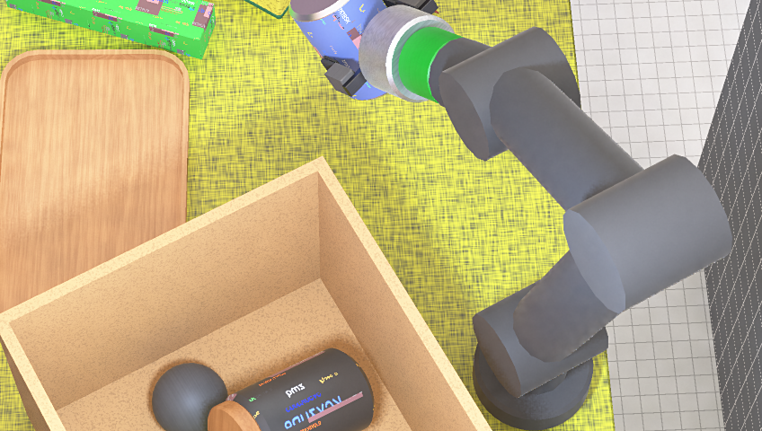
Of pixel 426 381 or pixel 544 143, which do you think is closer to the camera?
pixel 544 143

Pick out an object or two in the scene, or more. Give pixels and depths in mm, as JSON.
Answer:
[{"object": "tray", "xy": [87, 161], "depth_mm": 2060}]

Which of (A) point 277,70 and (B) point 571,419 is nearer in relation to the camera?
(B) point 571,419

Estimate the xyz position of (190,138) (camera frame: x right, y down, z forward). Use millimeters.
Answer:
(-179, -72, 2076)

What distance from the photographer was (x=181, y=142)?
2.07m

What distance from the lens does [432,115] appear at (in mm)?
2091

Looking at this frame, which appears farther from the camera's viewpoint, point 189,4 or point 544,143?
point 189,4

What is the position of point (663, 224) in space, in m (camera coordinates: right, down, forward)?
(0.191, 0.006, 1.492)

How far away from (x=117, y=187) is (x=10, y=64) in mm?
164

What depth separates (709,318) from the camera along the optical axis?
2.95m

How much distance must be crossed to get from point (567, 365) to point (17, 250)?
1.713 feet

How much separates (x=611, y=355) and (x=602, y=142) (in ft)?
4.42

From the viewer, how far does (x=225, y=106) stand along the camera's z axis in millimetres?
2091

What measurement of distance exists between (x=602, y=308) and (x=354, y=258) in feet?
0.92

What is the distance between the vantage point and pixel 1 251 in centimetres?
201.9

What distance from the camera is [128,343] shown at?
1.91m

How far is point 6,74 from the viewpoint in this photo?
2087 millimetres

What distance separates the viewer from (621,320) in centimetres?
295.0
